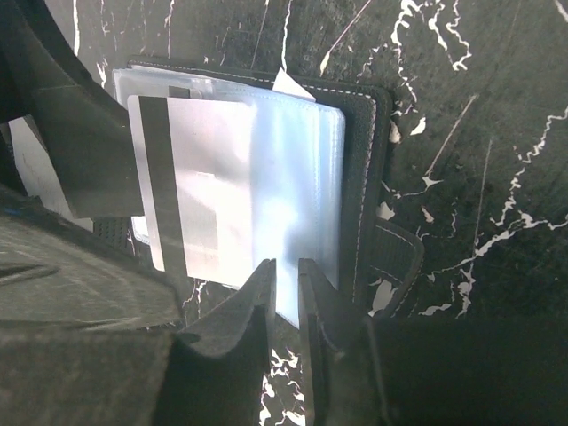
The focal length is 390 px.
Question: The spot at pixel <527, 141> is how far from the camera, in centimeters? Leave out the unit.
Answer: 9.4

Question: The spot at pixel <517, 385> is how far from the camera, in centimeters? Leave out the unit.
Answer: 3.0

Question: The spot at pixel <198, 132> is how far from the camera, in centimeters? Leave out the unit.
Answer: 16.5

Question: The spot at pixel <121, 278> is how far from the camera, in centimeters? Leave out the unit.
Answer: 10.4

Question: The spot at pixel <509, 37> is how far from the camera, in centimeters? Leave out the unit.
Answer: 9.0

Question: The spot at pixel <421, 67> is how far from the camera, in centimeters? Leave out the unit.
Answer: 10.7

